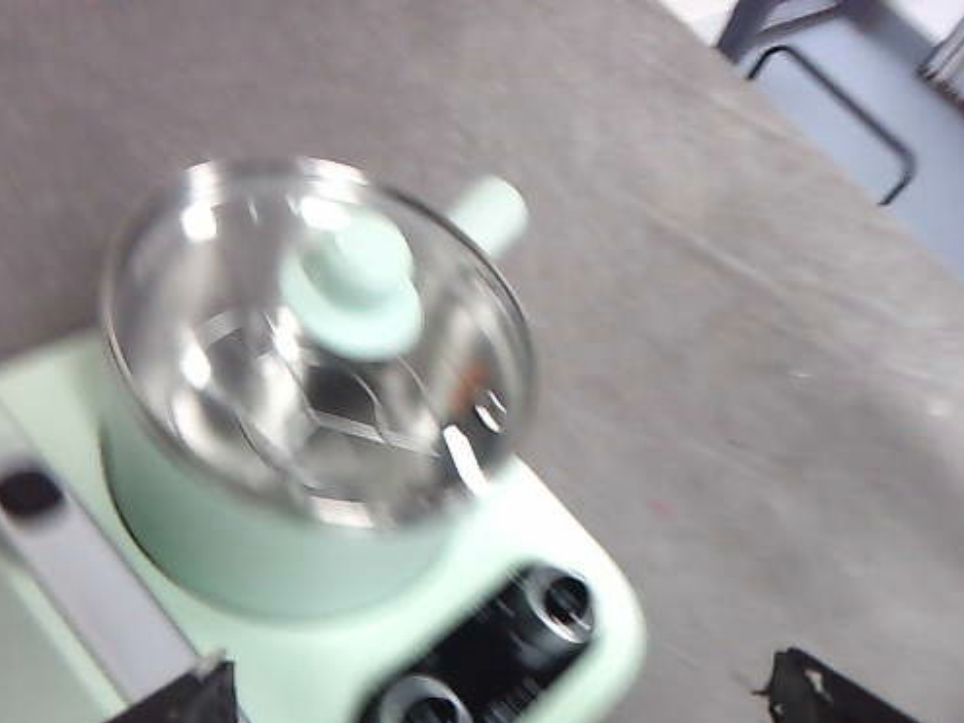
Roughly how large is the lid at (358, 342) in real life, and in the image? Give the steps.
Physical span: about 15.5 cm
Edges: (110, 342), (528, 342)
Span in pixels = 528 - 110 = 418 px
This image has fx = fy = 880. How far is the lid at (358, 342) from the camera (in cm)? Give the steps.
Distance = focal length * physical span / span in pixels = 880 * 15.5 / 418 = 32.6 cm
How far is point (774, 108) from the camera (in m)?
0.843
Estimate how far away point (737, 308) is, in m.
0.660
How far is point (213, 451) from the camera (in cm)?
28.1
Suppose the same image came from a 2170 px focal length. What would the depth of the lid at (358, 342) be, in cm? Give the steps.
Distance = focal length * physical span / span in pixels = 2170 * 15.5 / 418 = 80.5 cm
